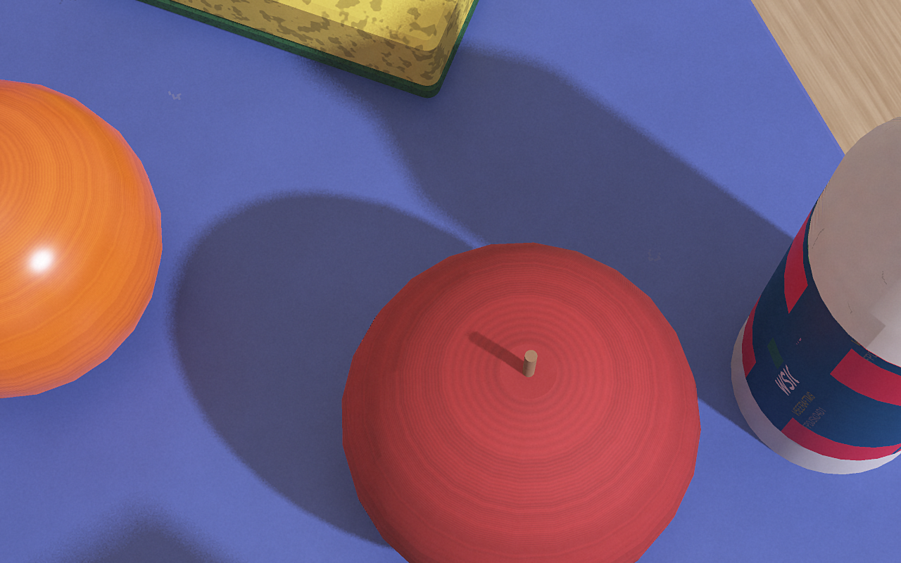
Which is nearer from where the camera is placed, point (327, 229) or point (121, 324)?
point (121, 324)

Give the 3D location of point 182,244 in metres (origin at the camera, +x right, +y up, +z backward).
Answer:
(-0.072, 0.010, -0.377)

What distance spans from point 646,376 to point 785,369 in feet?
0.14

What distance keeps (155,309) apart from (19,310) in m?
0.07

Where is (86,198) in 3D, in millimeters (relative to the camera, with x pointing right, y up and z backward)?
(-82, 19, -314)

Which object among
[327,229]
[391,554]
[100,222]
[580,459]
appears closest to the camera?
[580,459]

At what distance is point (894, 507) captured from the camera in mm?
351

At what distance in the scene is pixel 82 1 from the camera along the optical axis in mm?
404

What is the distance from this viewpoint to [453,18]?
1.235 feet

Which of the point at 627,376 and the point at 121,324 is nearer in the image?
the point at 627,376

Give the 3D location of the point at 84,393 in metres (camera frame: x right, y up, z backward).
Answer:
(-0.095, -0.029, -0.362)

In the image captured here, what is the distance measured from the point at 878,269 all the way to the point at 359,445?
114 mm

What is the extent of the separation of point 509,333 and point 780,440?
0.10 m

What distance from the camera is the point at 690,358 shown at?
365 mm

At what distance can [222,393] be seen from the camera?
0.36 m

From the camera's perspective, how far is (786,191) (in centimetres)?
38.3

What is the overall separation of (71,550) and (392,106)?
147 millimetres

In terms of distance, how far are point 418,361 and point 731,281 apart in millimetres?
117

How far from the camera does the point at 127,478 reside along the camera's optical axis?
354 mm

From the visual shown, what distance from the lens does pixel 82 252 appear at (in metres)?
0.31

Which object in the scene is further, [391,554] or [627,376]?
[391,554]

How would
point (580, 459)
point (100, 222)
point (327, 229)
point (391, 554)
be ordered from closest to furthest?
point (580, 459)
point (100, 222)
point (391, 554)
point (327, 229)

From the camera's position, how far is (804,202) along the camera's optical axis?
382 mm
